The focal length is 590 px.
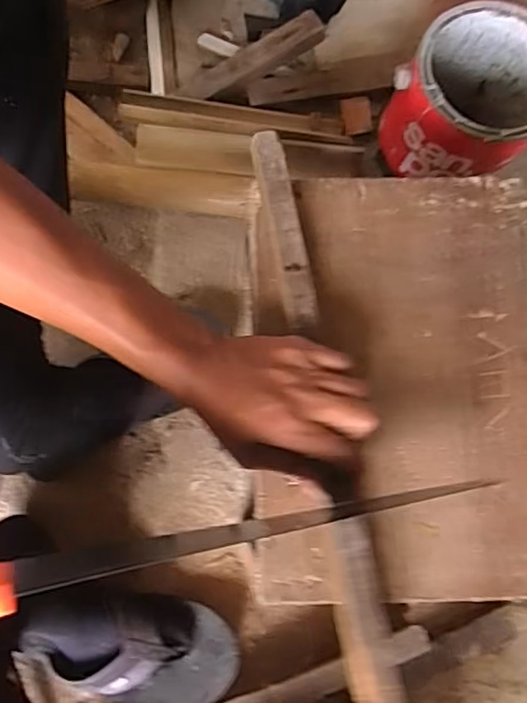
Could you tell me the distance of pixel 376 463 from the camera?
450 millimetres

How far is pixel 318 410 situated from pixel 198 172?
38.3cm

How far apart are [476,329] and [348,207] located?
5.43 inches

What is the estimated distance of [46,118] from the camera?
0.454 meters

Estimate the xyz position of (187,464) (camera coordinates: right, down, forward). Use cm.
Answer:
(-8.5, 12.0, 64.7)

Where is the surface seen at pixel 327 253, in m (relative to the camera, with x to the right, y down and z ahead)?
(0.048, -0.079, 0.471)

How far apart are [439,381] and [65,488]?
0.427m

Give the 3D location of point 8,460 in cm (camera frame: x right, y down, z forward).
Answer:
(-25.7, 10.7, 58.2)

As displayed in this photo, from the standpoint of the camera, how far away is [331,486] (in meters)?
0.414

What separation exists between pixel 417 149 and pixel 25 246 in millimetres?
455

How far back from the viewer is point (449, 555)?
44.4 centimetres

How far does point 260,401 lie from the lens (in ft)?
1.273

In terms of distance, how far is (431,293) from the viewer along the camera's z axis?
0.477m

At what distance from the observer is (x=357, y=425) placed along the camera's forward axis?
1.292 feet

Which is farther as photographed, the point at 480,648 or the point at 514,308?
the point at 480,648

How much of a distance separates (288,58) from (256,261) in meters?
0.363

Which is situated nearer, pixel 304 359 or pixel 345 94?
pixel 304 359

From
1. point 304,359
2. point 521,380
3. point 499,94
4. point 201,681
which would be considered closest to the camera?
point 304,359

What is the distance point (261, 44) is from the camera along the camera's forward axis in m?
0.674

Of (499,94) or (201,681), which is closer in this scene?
(201,681)

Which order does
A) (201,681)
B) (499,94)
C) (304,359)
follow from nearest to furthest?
(304,359) < (201,681) < (499,94)

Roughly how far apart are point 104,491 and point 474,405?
40.9cm

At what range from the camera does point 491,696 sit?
0.645 metres
